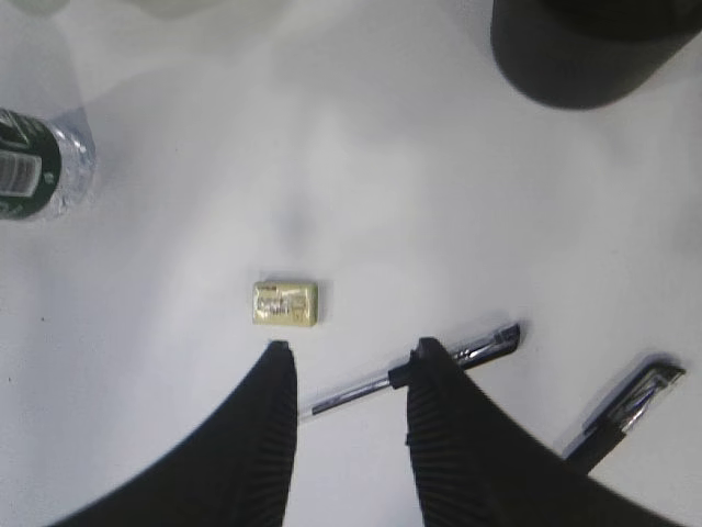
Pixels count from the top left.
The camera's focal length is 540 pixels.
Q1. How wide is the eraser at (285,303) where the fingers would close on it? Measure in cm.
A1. About 2.4 centimetres across.

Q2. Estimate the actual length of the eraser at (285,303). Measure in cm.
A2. close to 3.7 centimetres

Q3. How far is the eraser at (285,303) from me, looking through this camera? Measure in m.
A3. It's 0.287 metres away.

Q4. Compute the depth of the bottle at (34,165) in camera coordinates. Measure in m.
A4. Estimated at 0.259 metres.

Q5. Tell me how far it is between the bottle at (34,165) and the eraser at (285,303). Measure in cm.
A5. Looks like 13.8 centimetres.

